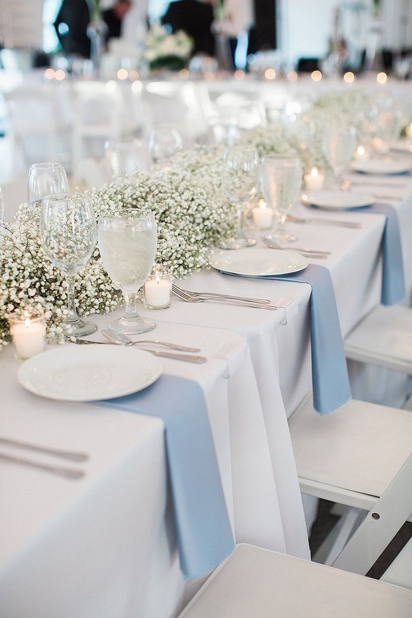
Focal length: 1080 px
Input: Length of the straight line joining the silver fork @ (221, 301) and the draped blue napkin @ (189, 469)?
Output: roughly 0.46 m
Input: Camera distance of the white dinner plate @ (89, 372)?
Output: roughly 1.52 m
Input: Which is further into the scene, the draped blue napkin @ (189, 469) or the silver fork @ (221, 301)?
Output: the silver fork
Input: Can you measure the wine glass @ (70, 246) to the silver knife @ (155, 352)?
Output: roughly 0.21 m
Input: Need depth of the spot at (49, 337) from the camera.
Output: roughly 1.67 m
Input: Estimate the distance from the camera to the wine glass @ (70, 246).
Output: roughly 1.65 m
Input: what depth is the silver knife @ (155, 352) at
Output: roughly 1.62 m
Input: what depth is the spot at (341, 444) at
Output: roughly 1.97 m
